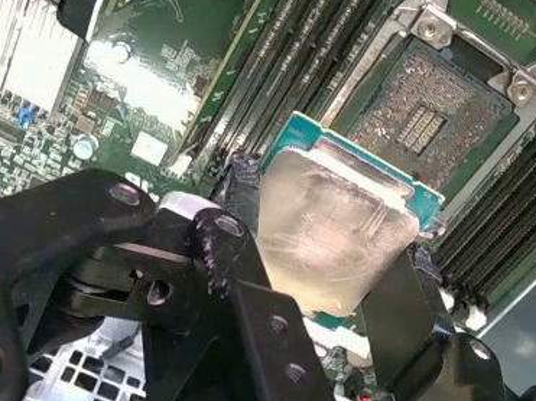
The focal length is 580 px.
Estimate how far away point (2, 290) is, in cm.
7.1
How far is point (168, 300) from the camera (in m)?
0.107
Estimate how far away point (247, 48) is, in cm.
21.4
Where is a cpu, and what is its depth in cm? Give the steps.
Pixel: (337, 219)
Opposite edges: (259, 184), (389, 263)
Span in pixels = sqrt((389 - 259)^2 + (263 - 184)^2) = 152 px
Physical span ≈ 4.0 cm
Depth = focal length * physical span / span in pixels = 580 * 4.0 / 152 = 15.3 cm
